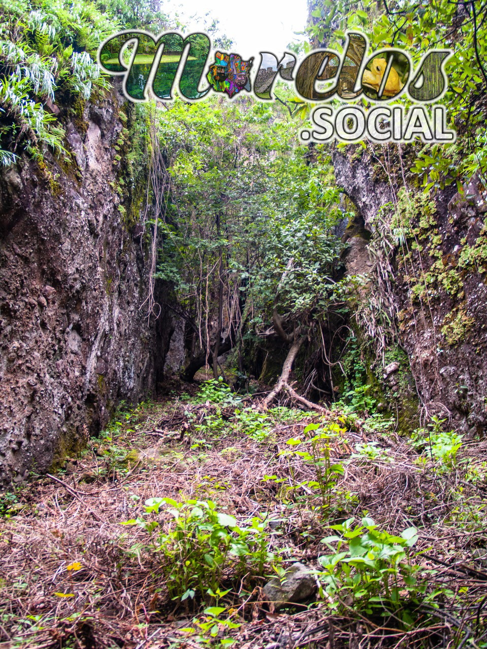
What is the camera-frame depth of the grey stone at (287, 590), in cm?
158.7
